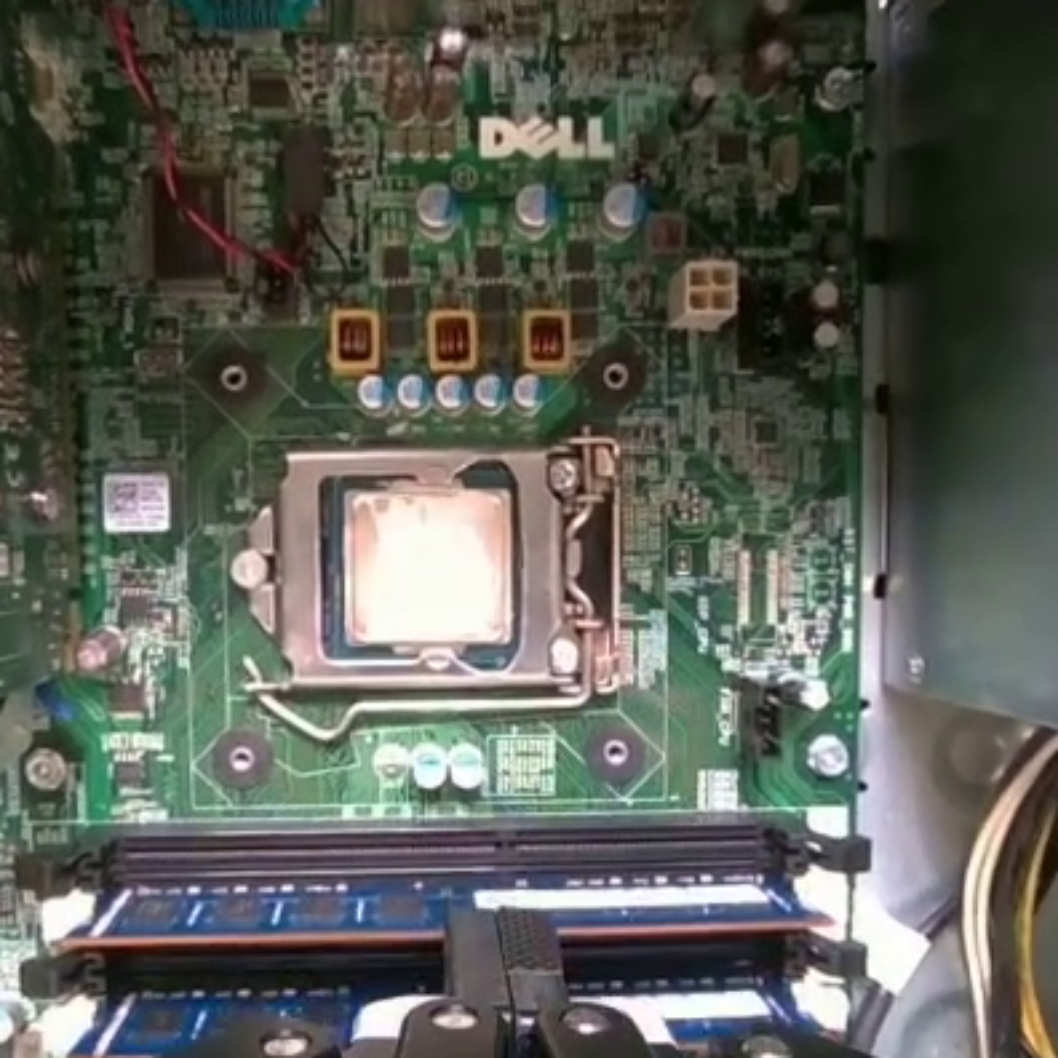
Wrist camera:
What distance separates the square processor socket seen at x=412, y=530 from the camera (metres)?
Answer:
It's about 0.205 metres away.
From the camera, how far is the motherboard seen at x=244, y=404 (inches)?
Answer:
About 8.2 inches.
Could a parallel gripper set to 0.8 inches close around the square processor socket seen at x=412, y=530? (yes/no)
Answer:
no
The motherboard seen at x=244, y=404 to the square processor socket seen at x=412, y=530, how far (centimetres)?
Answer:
approx 4.1 centimetres
